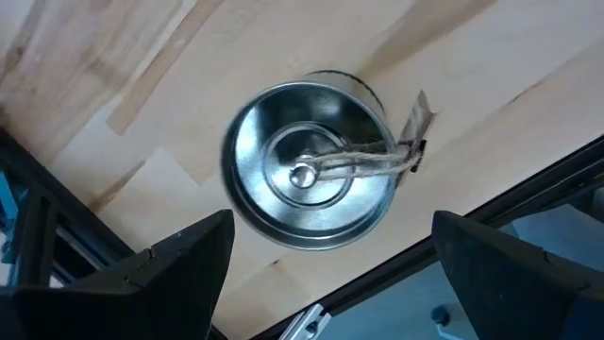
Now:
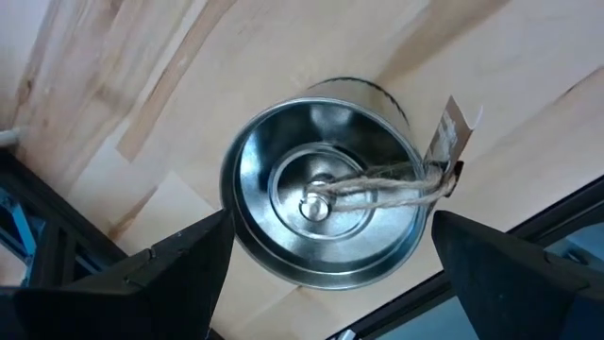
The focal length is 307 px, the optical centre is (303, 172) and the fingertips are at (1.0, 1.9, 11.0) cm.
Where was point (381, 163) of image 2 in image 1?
[360, 142]
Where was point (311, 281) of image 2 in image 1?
[295, 243]
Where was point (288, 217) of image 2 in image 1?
[277, 187]
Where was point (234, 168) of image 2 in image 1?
[232, 141]
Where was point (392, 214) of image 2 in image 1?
[367, 184]
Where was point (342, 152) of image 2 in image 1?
[327, 130]
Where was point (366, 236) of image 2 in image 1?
[345, 204]
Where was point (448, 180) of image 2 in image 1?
[414, 155]
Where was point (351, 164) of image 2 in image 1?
[335, 141]
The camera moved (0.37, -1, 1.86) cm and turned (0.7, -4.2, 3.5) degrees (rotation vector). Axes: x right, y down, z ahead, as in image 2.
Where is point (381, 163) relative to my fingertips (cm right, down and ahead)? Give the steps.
Same point in image 1: (360, 142)
Lens distortion: small
With the camera's turn undone = (360, 142) rotated by (-0.7, 4.2, -3.5) degrees = (382, 141)
Shift in y = 141 - 163 = -22 px
Pixels from centre = 141 - 172 = -31 px
Depth = (focal length · move down - pixels from centre · move ahead) / shift = (307 · (-1) - (-31) · 1.86) / (-22) = (-307 - (-57.66)) / (-22) = -249.34 / (-22) = 11.3 cm
Right of the camera = (x - centre x) · depth / focal length = (381 - 303) · 11.3 / 307 = 2.9 cm
Down from the camera = (y - centre y) · depth / focal length = (163 - 172) · 11.3 / 307 = -0.3 cm
Offset = (right, down, depth) - fingertips = (2.9, -0.3, 11.3) - (1.0, 1.9, 11.0) = (1.9, -2.2, 0.3) cm
Between the fingers? no
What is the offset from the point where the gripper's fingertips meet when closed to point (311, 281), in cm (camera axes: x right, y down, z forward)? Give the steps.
Same point in image 1: (295, 243)
Lens distortion: small
With the camera's turn undone = (295, 243) rotated by (-0.7, 4.2, -3.5) degrees = (322, 247)
Shift in y = 247 - 281 = -34 px
Pixels from centre = 247 - 172 = 75 px
Depth = (focal length · move down - pixels from centre · move ahead) / shift = (307 · (-1) - 75 · 1.86) / (-34) = (-307 - 139.5) / (-34) = -446.5 / (-34) = 13.1 cm
Right of the camera = (x - centre x) · depth / focal length = (311 - 303) · 13.1 / 307 = 0.3 cm
Down from the camera = (y - centre y) · depth / focal length = (281 - 172) · 13.1 / 307 = 4.7 cm
Offset = (right, down, depth) - fingertips = (0.3, 4.7, 13.1) - (1.0, 1.9, 11.0) = (-0.7, 2.8, 2.1) cm
Between the fingers? no
